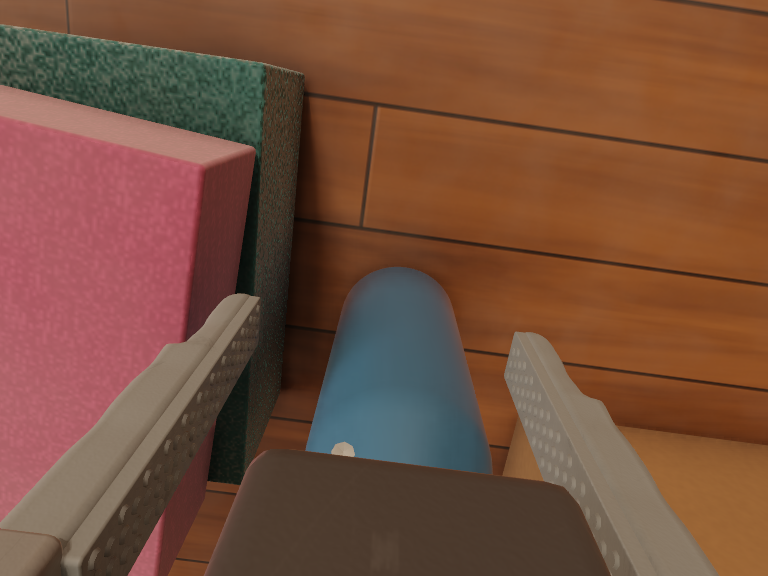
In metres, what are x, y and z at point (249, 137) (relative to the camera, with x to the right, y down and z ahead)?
(-0.053, -0.059, 0.204)

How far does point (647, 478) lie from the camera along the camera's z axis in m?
0.103

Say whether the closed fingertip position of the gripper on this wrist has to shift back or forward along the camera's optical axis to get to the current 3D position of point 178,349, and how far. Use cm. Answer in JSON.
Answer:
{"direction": "back", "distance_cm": 4.3}

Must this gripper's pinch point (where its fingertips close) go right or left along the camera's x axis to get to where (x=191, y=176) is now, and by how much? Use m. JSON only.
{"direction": "left", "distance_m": 0.056}

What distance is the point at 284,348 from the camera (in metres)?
0.336

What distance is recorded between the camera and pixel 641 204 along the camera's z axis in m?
0.299

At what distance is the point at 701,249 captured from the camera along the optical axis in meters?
0.307

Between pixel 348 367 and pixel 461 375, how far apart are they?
4.6 centimetres

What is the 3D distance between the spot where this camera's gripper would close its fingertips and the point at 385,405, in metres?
0.024

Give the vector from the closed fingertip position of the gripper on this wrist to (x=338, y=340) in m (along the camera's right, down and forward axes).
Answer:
(-0.022, 0.009, 0.081)

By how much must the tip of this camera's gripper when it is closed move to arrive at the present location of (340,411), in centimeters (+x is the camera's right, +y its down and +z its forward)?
(-1.5, 2.7, 1.1)

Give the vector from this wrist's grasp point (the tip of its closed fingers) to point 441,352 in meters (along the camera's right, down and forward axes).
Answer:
(0.024, 0.011, 0.049)

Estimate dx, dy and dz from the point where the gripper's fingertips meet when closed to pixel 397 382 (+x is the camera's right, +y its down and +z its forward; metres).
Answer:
(0.004, 0.018, 0.016)

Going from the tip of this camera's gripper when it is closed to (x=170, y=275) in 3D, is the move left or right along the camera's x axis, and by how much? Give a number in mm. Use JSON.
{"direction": "left", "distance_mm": 66}

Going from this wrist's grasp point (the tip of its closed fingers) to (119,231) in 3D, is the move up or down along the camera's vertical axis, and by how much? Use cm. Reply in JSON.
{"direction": "up", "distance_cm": 3.3}

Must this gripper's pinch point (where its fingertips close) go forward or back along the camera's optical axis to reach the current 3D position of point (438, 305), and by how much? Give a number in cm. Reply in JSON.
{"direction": "forward", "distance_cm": 10.3}

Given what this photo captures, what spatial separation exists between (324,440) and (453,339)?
0.090 metres

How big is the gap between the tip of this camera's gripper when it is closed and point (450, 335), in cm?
8.3

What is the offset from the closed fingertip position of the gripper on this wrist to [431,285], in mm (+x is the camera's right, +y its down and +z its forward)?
(27, -17, 128)

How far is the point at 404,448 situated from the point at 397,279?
5.39 inches
